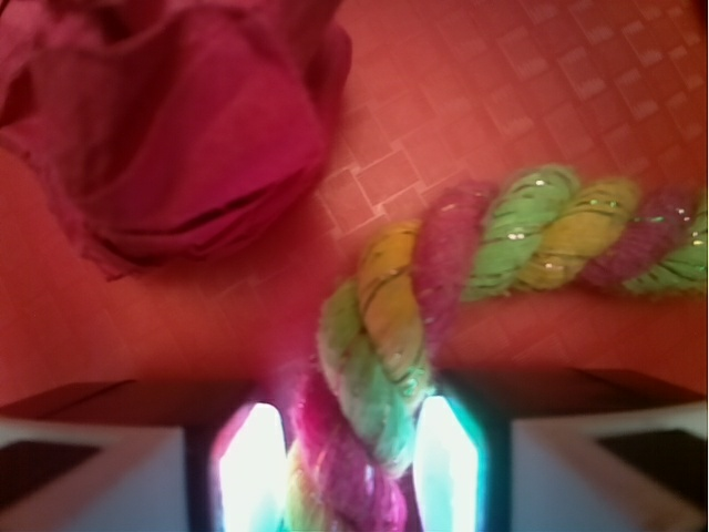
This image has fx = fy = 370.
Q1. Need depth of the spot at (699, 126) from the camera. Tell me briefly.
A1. In this image, the depth of the spot at (699, 126) is roughly 79 mm.

